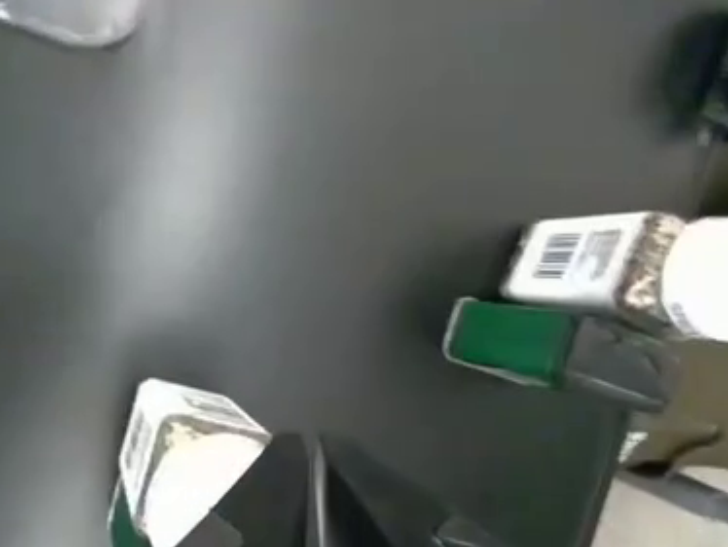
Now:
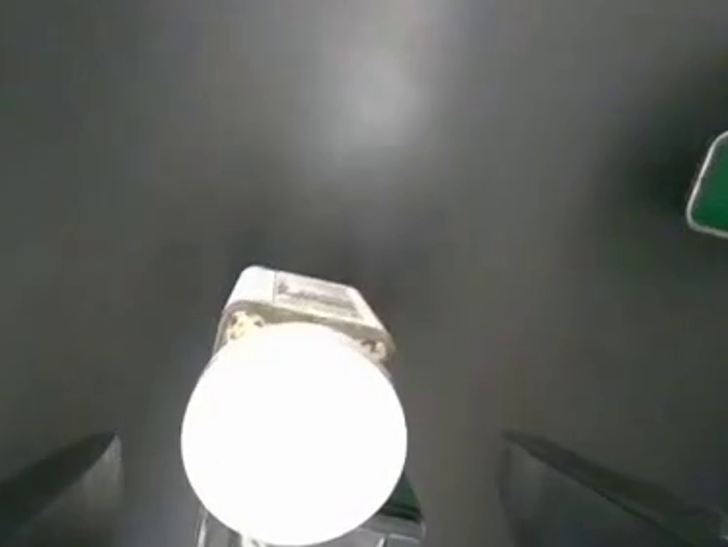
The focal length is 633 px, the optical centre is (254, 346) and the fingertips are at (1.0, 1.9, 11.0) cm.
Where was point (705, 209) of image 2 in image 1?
[455, 348]
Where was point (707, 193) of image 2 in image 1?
[456, 338]
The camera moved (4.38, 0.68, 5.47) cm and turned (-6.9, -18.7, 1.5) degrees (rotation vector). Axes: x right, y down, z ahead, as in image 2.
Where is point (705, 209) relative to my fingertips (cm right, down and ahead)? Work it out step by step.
In image 1: (455, 348)
Lens distortion: small
Corrected for the turn = (455, 348) rotated by (6.9, 18.7, -1.5) degrees = (721, 255)
Parallax in y = 255 - 209 = 46 px
Pixels from centre = 255 - 346 = -91 px
Depth = (focal length * move down - pixels from centre * move ahead) / parallax = (633 * 0.68 - (-91) * 5.47) / 46 = (430.44 - (-497.77)) / 46 = 928.21 / 46 = 20.2 cm
Right of the camera: about 14.6 cm
Down from the camera: about -4.4 cm
From the fingertips = (right, down, depth) - fingertips = (14.6, -4.4, 20.2) - (1.0, 1.9, 11.0) = (13.6, -6.3, 9.2) cm
Would closing now pinch that exact spot? no
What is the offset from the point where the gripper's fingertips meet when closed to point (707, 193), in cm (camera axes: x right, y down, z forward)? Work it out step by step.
In image 1: (456, 338)
Lens distortion: small
Corrected for the turn = (456, 338) rotated by (6.9, 18.7, -1.5) degrees = (723, 242)
Parallax in y = 242 - 193 = 49 px
Pixels from centre = 242 - 346 = -104 px
Depth = (focal length * move down - pixels from centre * move ahead) / parallax = (633 * 0.68 - (-104) * 5.47) / 49 = (430.44 - (-568.88)) / 49 = 999.32 / 49 = 20.4 cm
Right of the camera: about 14.8 cm
Down from the camera: about -5.0 cm
From the fingertips = (right, down, depth) - fingertips = (14.8, -5.0, 20.4) - (1.0, 1.9, 11.0) = (13.8, -6.9, 9.4) cm
Would closing now pinch that exact spot? no
